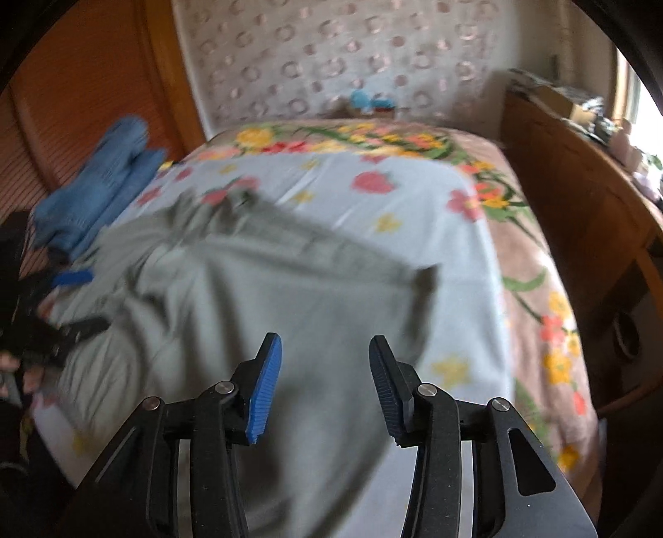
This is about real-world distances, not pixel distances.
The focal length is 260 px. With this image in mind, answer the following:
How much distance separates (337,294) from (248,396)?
0.108 metres

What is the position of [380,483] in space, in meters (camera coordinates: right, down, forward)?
(0.029, 0.108, 0.097)

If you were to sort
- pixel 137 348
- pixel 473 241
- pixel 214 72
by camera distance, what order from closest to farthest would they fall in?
pixel 137 348 → pixel 473 241 → pixel 214 72

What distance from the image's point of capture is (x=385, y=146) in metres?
0.925

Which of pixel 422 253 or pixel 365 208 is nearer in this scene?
pixel 422 253

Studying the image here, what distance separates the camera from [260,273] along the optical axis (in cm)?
18.9

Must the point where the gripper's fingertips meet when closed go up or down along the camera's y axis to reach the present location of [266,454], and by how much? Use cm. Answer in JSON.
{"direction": "down", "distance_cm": 5.6}

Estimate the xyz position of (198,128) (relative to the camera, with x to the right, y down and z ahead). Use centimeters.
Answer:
(-111.2, -128.0, 177.4)

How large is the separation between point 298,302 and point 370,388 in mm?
74

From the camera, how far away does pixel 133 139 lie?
11.43 inches

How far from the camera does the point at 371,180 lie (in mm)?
265

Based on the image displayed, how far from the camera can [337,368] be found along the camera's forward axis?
140 mm

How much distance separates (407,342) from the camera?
14.3 cm

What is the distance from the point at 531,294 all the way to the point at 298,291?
539 mm

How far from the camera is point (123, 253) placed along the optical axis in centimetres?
23.3

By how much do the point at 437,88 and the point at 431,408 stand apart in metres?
1.970

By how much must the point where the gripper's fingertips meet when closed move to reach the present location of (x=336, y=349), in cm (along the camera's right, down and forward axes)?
(0.6, 0.8, 1.8)

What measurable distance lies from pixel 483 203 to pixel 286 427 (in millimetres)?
775

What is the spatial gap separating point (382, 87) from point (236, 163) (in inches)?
66.93

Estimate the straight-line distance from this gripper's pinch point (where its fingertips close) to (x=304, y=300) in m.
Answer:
0.048

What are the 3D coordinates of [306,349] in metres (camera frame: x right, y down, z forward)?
(-0.011, 0.045, 0.149)

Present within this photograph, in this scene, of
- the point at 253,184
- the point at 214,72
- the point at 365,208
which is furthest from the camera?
the point at 214,72

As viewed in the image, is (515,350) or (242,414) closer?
(242,414)

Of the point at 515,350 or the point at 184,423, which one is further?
the point at 515,350

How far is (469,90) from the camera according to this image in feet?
4.010

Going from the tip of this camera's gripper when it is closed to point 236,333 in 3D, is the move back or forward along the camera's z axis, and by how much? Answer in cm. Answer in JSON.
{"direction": "forward", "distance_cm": 2.4}

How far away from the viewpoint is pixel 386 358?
0.093 m
